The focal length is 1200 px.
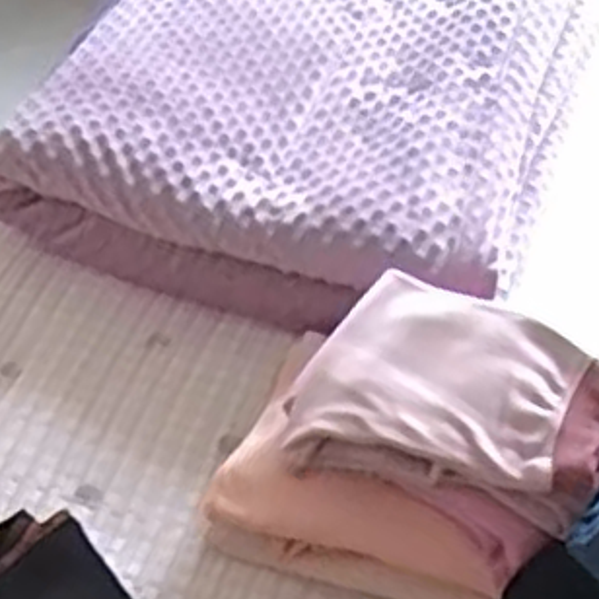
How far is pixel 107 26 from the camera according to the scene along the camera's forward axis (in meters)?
1.396

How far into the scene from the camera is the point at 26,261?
1278 mm

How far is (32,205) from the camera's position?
4.193 ft

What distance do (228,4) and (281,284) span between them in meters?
0.389

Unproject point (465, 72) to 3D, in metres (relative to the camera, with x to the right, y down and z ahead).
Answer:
(0.184, -0.250, 1.334)

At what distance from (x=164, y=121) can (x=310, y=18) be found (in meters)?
0.264

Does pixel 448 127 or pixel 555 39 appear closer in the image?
pixel 448 127

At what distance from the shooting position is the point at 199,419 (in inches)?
45.47

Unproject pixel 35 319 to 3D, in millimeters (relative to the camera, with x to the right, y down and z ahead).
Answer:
(-268, 21, 1223)

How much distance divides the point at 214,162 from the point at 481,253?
0.937 feet

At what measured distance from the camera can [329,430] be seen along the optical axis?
948 mm

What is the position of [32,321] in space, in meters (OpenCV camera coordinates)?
(-0.272, 0.023, 1.222)

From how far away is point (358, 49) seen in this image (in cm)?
137.0

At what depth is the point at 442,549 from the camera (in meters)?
0.974

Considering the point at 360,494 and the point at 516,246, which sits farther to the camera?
the point at 516,246

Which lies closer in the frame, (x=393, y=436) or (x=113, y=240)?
(x=393, y=436)

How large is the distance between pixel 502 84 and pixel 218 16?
33.7 centimetres

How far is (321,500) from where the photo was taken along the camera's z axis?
3.280 ft

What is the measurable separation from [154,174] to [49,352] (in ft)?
0.677

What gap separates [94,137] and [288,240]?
9.41 inches

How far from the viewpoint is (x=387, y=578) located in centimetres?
99.4

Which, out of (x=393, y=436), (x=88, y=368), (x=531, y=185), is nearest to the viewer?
(x=393, y=436)

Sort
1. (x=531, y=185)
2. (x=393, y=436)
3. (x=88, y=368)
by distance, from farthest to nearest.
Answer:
(x=531, y=185) → (x=88, y=368) → (x=393, y=436)
